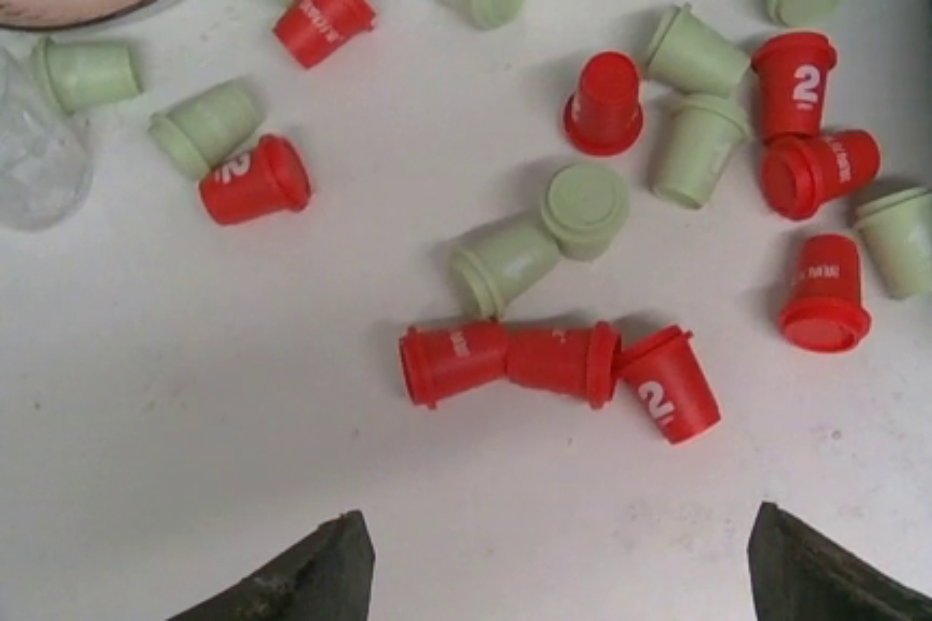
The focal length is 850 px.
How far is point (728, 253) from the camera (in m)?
0.376
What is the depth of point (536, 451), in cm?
36.4
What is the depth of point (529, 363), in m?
0.348
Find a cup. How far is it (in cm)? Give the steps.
Location: (713, 128)
Edge pixels: (672, 202), (724, 98)
Size in the image = √((724 - 672)² + (202 - 98)²) = 116 px
True size ≈ 4.8 cm
Depth = focal length · true size / size in the image = 850 · 4.8 / 116 = 35.2 cm
